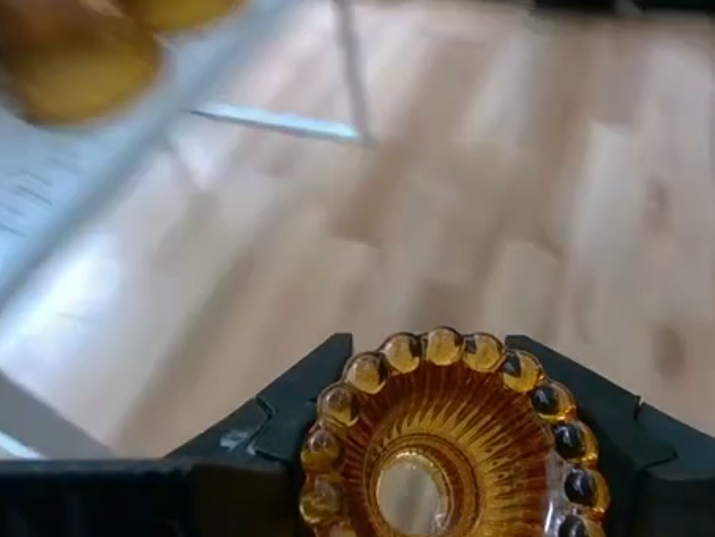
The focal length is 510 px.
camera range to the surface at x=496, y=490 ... 3 inches
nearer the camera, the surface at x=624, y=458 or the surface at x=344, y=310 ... The surface at x=624, y=458
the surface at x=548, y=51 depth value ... 19 inches
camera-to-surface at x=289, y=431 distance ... 3 inches
